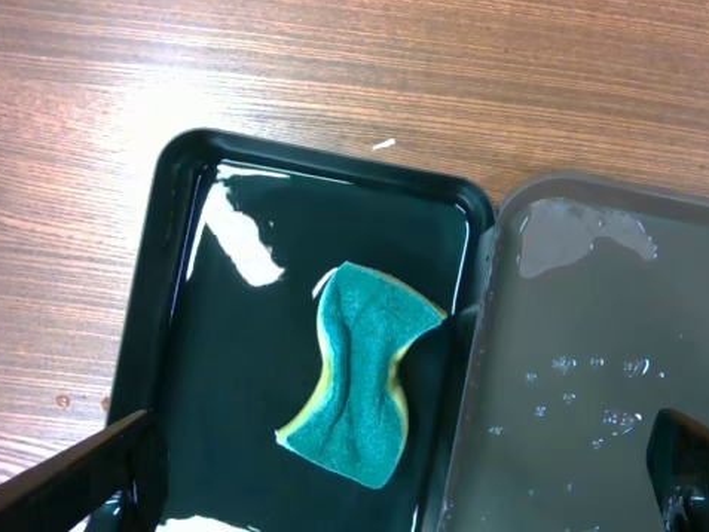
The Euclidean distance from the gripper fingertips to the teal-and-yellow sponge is 17.7 centimeters.
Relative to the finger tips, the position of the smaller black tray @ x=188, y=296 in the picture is higher.
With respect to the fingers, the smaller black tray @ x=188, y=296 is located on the left.
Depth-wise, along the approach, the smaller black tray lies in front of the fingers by 18.6 centimeters.
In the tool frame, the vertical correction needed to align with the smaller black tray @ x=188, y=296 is 7.5 centimeters down.
